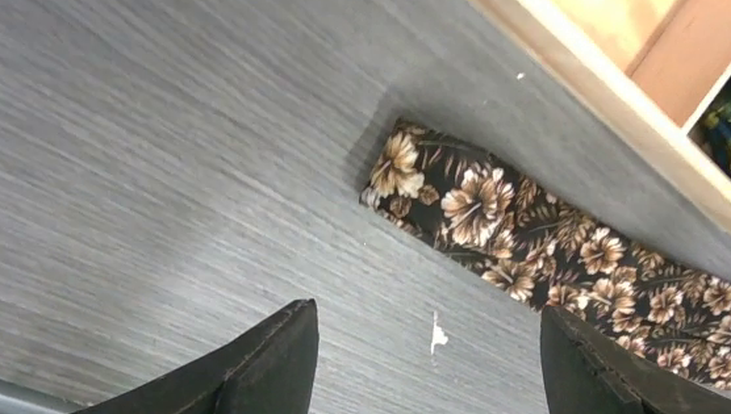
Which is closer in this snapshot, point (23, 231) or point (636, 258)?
point (23, 231)

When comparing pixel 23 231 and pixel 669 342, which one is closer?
pixel 23 231

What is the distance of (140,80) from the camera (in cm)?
20.6

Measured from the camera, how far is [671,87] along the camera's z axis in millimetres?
217

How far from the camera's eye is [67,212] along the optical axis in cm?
21.6

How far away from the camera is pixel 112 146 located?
0.693ft

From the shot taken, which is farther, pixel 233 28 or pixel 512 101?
pixel 512 101

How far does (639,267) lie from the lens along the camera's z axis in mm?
272

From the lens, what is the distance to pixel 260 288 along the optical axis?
0.243 meters

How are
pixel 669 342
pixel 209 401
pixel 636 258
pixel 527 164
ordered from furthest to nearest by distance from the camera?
pixel 669 342
pixel 636 258
pixel 527 164
pixel 209 401

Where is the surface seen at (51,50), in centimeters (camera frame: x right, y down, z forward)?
(-9.9, -4.9, 19.8)

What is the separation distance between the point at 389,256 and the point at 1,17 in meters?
0.157

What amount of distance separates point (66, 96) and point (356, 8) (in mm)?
102

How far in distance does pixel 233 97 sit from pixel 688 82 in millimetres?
172

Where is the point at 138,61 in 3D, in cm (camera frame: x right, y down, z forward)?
(-7.5, -4.8, 20.4)

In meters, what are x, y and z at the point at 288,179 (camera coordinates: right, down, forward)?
(-0.029, -0.010, 0.229)

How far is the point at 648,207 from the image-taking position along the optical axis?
0.274m

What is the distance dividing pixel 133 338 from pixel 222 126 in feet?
0.310

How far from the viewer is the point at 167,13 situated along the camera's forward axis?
20.1 centimetres

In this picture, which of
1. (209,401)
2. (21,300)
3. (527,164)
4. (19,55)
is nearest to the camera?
(209,401)

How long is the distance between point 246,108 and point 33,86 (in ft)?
0.217

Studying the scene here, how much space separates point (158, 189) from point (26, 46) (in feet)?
0.193

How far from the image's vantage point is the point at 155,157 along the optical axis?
0.708 feet
